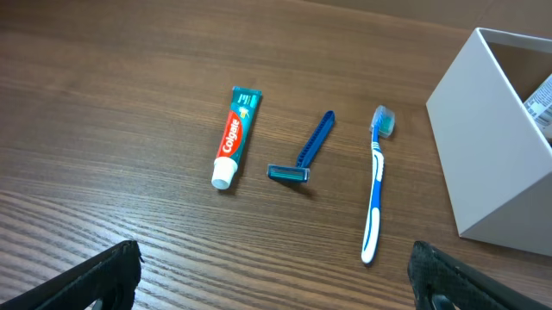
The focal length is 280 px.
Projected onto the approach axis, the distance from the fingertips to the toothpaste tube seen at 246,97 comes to 24.9 cm.
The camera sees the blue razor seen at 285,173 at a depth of 25.9 cm.
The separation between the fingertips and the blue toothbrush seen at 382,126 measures 25.6 cm.
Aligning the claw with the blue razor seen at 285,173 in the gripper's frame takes 0.8 cm to the right and 5.7 cm down.
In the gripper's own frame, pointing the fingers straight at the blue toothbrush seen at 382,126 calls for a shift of 11.8 cm to the right and 3.6 cm down.
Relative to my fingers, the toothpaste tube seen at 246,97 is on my left.
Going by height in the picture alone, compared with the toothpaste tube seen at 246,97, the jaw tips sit lower.
